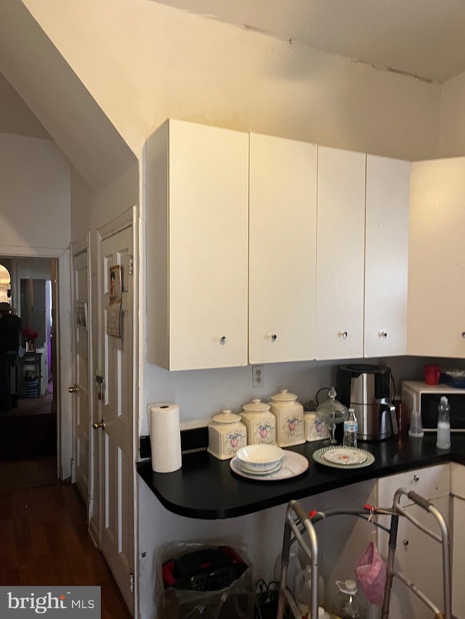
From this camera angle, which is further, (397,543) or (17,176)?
(17,176)

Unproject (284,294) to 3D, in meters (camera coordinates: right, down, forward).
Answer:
(0.22, -0.06, 1.84)

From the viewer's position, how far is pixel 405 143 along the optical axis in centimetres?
249

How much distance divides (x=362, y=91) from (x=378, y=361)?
149 centimetres

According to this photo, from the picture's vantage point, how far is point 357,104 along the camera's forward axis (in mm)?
2340

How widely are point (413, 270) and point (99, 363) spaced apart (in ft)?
5.86

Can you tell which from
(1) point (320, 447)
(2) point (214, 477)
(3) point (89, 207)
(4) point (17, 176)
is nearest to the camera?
(2) point (214, 477)

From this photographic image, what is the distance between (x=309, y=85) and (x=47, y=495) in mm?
3376

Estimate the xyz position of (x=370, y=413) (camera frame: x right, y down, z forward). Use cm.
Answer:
(67, 51, 209)

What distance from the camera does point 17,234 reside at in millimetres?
3289

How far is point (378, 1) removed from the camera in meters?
1.86

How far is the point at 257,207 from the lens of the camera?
1777 mm

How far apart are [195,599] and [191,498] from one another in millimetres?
476

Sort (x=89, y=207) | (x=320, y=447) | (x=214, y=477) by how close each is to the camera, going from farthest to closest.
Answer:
1. (x=89, y=207)
2. (x=320, y=447)
3. (x=214, y=477)

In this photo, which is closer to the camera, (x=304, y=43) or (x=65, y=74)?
(x=65, y=74)

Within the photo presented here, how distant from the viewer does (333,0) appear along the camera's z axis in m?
1.84

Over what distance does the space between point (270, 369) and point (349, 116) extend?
1.41 metres

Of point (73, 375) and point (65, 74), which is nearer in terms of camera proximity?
point (65, 74)

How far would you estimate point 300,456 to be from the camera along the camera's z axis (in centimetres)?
189

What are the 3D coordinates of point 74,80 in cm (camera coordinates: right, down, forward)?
(-65, -93, 177)

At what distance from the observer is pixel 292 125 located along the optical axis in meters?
2.17

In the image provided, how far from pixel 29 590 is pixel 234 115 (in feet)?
8.43

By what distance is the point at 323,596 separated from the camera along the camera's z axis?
2047 mm
